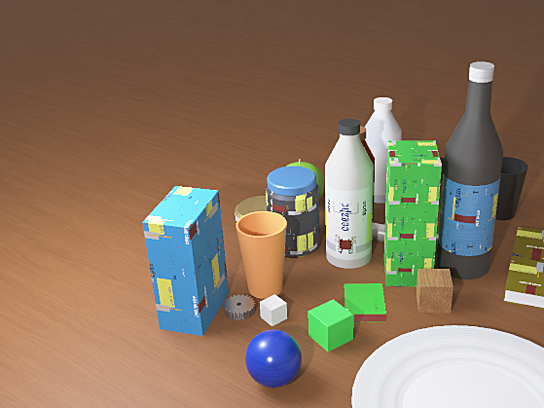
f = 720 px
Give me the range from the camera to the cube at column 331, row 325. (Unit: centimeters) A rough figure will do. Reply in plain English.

88cm.

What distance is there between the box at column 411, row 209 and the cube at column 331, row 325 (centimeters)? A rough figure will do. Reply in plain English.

The distance is about 19cm.

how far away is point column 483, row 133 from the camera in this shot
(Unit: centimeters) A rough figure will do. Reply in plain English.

The depth is 93cm.

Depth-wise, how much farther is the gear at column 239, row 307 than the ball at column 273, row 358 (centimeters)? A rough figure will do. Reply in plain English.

The gear at column 239, row 307 sits 16cm further back.

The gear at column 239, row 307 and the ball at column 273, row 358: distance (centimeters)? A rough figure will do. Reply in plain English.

Around 17cm.

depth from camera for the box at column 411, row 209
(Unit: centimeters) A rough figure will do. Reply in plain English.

Roughly 95cm.

